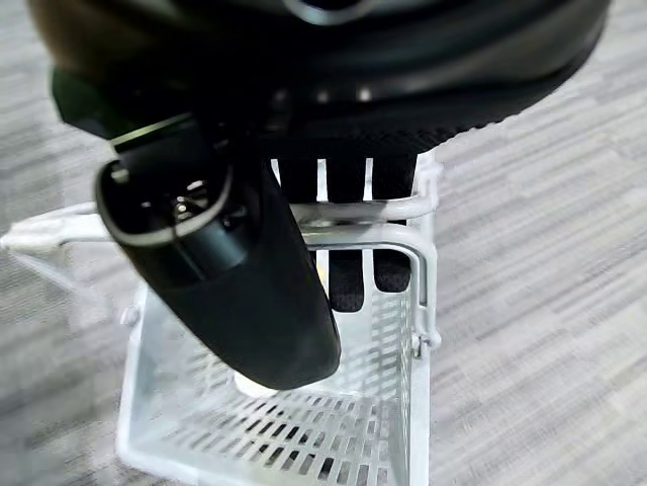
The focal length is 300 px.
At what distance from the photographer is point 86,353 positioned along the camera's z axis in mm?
599

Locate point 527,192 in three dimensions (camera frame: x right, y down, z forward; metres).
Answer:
(0.499, -0.145, 0.743)

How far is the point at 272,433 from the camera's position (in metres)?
0.332

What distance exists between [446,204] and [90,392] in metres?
0.842

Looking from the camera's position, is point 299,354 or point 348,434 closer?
point 299,354

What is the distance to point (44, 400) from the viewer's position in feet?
1.852

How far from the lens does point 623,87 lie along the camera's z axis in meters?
0.904

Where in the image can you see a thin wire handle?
(344, 210)

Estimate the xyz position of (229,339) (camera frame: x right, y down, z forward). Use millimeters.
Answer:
(-20, 19, 67)

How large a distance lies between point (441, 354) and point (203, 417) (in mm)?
444

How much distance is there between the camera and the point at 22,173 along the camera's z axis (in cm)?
79.9

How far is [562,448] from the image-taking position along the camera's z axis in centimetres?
52.4

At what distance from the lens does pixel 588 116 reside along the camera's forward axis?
0.850m

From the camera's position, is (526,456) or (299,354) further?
(526,456)

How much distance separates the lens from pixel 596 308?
62.1 cm

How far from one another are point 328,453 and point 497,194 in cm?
69.6

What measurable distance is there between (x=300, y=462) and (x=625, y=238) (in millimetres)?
843

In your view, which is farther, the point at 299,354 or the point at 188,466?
the point at 188,466
